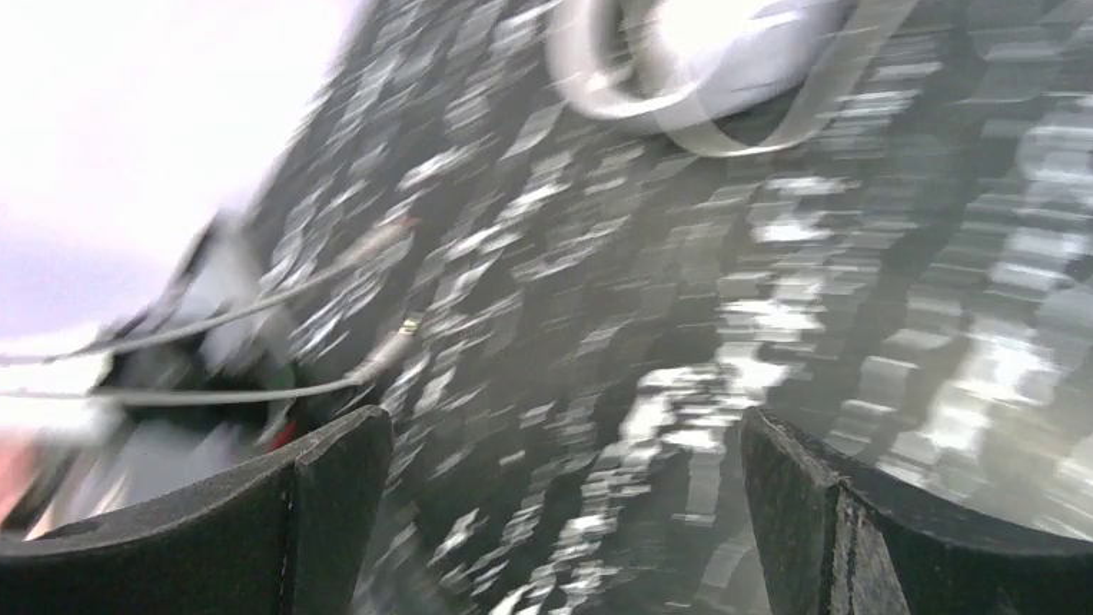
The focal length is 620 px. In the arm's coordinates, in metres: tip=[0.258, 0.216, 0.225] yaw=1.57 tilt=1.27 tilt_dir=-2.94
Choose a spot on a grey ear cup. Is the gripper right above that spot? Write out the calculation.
Grey ear cup: pixel (726, 53)
Spot straight below the gripper: (805, 491)
Gap right in the picture ≈ 0.005 m (as if seen from straight overhead; perspective puts the point's pixel left of the landing spot)
Gap up in the picture ≈ 0.226 m
Picture right, in the arm's axes = (cos(yaw), sin(yaw)) = (cos(1.57), sin(1.57)) = (0.001, 1.000)
Picture up, in the arm's axes = (-sin(yaw), cos(yaw)) = (-1.000, 0.001)
Move = gap right × picture right + gap up × picture up = 0.005 × (0.001, 1.000) + 0.226 × (-1.000, 0.001) = (-0.226, 0.005) m
New position = tip + move = (0.258, 0.216) + (-0.226, 0.005) = (0.032, 0.221) m
Distance to move = √((-0.226)² + 0.005²) = 0.226 m
Lined up (within 0.02 m)? 0.226 ≥ 0.02, so no
